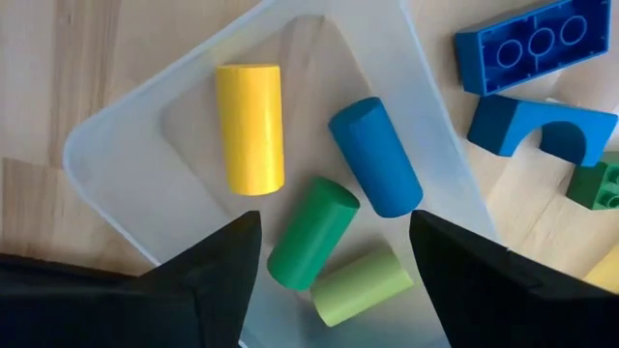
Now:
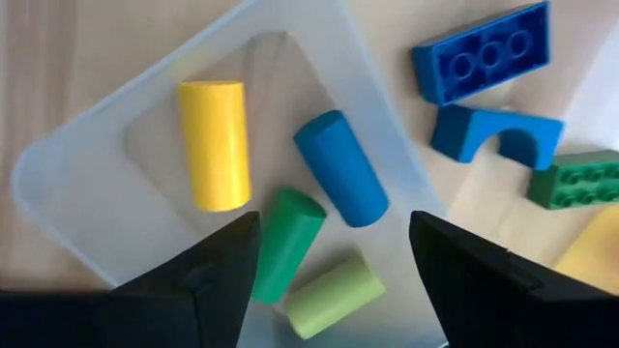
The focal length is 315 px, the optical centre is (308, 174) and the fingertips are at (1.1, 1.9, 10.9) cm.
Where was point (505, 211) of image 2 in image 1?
[543, 208]
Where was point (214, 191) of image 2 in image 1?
[248, 176]
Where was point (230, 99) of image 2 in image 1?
[267, 82]
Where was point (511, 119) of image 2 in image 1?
[559, 111]
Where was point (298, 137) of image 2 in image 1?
[333, 124]
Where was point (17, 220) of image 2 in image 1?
[70, 197]
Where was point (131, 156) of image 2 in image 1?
[168, 138]
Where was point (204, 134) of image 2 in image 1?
[241, 118]
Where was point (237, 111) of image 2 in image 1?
[273, 96]
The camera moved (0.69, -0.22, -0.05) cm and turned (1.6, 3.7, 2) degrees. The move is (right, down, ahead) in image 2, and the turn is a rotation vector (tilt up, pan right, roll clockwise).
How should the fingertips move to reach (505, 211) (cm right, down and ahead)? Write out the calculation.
Match in image 1: (543, 208)
Lens distortion: small
Without the rotation = (543, 208) rotated by (-1.6, -3.7, -2) degrees = (515, 208)
Parallax in x = 515 - 505 = 10 px
Pixels from centre = 515 - 308 = 207 px
Depth = (focal length · move right - pixels from centre · move ahead) / parallax = (315 · 0.69 - 207 · (-0.05)) / 10 = (217.35 - (-10.35)) / 10 = 227.7 / 10 = 22.8 cm
Right of the camera = (x - centre x) · depth / focal length = (505 - 308) · 22.8 / 315 = 14.3 cm
Down from the camera = (y - centre y) · depth / focal length = (211 - 174) · 22.8 / 315 = 2.7 cm
Offset = (right, down, depth) - fingertips = (14.3, 2.7, 22.8) - (1.1, 1.9, 10.9) = (13.2, 0.8, 11.9) cm
Would closing now pinch that exact spot? no
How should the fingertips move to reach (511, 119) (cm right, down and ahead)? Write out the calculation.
Match in image 1: (559, 111)
Lens distortion: small
Without the rotation = (559, 111) rotated by (-1.6, -3.7, -2) degrees = (524, 115)
Parallax in x = 524 - 511 = 13 px
Pixels from centre = 524 - 308 = 216 px
Depth = (focal length · move right - pixels from centre · move ahead) / parallax = (315 · 0.69 - 216 · (-0.05)) / 13 = (217.35 - (-10.8)) / 13 = 228.15 / 13 = 17.6 cm
Right of the camera = (x - centre x) · depth / focal length = (511 - 308) · 17.6 / 315 = 11.3 cm
Down from the camera = (y - centre y) · depth / focal length = (119 - 174) · 17.6 / 315 = -3.1 cm
Offset = (right, down, depth) - fingertips = (11.3, -3.1, 17.6) - (1.1, 1.9, 10.9) = (10.2, -5.0, 6.7) cm
Would closing now pinch that exact spot? no
